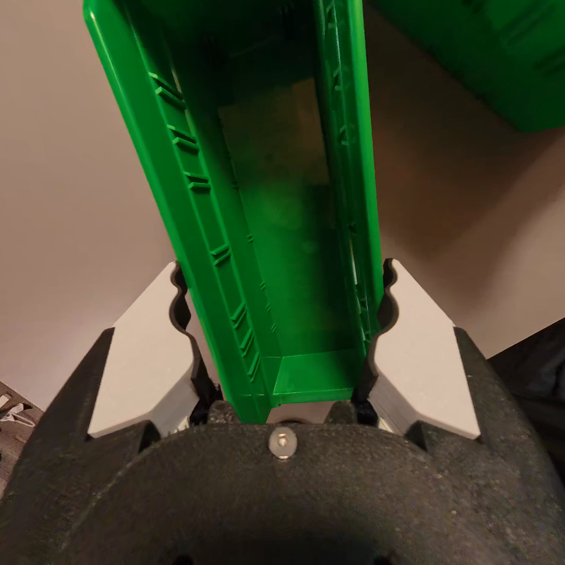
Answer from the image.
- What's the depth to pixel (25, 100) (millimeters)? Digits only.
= 204
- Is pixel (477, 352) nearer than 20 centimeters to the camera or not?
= Yes.
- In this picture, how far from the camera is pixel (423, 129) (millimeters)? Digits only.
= 175
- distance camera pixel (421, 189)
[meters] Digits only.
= 0.188
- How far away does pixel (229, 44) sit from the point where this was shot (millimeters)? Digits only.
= 149
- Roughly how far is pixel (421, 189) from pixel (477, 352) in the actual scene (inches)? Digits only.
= 6.2
